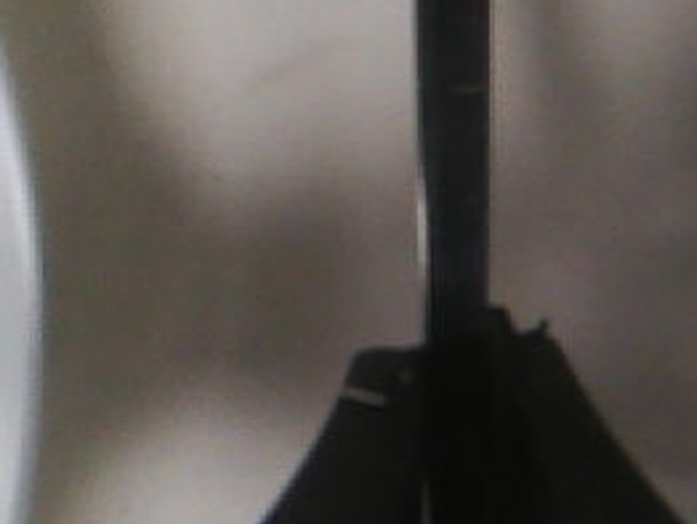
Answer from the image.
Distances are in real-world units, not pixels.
Q1. How far off is pixel (65, 309) from pixel (599, 254)? A rough figure will do.
A1. 6 cm

Q2. how far pixel (453, 339) from pixel (54, 418)
A rough figure will do.
A2. 6 cm

Q3. which one closer to camera, pixel (434, 402) or pixel (65, 309)?
A3. pixel (434, 402)

Q4. Compare pixel (599, 254) with pixel (453, 339): which one is closer to the camera?
A4. pixel (453, 339)

Q5. Along the viewing direction, how far away is pixel (589, 51)? A rough figure will do.
A5. 13 cm

Q6. How much is the distance from pixel (434, 402) to pixel (589, 51)? A rough figure will do.
A6. 4 cm

Q7. is pixel (208, 139) closer than 30 cm to the camera
(Y/N)
A7. Y

